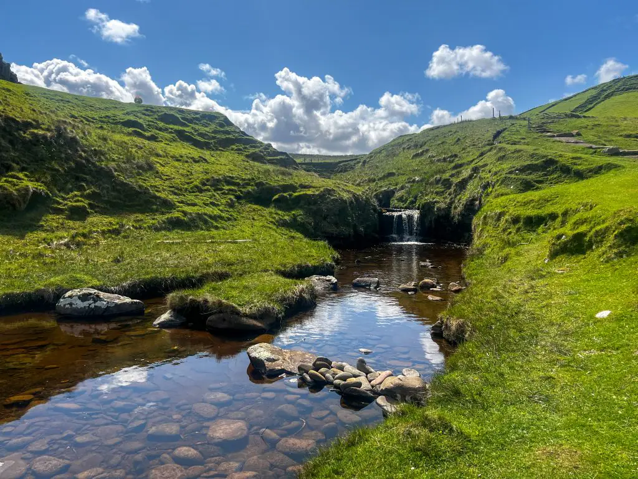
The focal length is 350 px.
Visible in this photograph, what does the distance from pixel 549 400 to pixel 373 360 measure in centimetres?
934

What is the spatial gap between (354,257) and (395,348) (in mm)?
35136

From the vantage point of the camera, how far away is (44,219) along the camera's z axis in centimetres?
3859

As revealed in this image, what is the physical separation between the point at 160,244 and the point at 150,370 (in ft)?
79.6

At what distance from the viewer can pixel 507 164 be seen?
7825cm

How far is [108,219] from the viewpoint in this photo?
144 ft

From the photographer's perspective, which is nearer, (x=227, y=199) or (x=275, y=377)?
(x=275, y=377)

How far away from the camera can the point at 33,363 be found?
56.6 ft

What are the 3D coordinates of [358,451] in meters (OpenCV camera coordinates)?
(1.08, 5.77, 9.63)

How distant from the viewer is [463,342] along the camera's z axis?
19.0 m

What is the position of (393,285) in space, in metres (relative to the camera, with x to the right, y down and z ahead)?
(7.53, 4.69, 35.69)

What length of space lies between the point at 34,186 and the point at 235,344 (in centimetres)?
3705

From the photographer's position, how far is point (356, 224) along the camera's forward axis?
7500cm

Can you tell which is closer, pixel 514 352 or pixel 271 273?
pixel 514 352

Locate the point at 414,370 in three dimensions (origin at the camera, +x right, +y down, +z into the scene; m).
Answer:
(4.31, 5.95, 16.02)

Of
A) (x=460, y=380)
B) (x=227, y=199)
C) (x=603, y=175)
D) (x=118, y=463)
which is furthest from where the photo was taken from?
(x=227, y=199)

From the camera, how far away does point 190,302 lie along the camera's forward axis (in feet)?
78.9

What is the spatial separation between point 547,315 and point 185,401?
16.3m

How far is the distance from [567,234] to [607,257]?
5.51 meters

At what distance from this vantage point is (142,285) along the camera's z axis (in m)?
28.5

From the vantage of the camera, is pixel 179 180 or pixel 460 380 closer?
pixel 460 380

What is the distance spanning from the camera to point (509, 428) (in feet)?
30.1

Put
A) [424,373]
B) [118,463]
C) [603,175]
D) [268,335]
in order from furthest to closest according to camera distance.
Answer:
[603,175]
[268,335]
[424,373]
[118,463]
